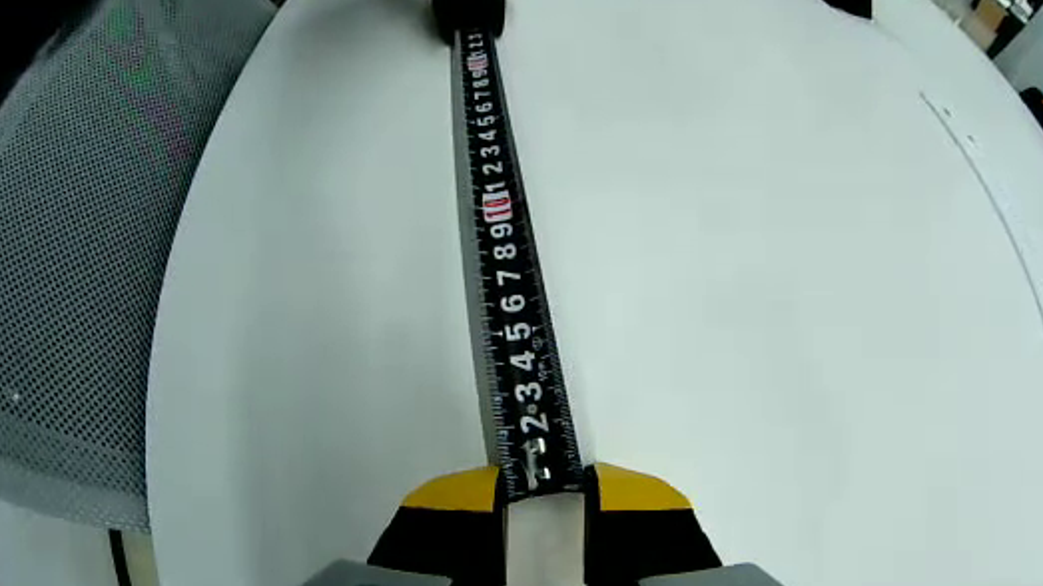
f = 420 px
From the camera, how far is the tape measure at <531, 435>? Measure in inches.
4.7 inches

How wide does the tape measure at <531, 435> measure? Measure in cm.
2.7 centimetres

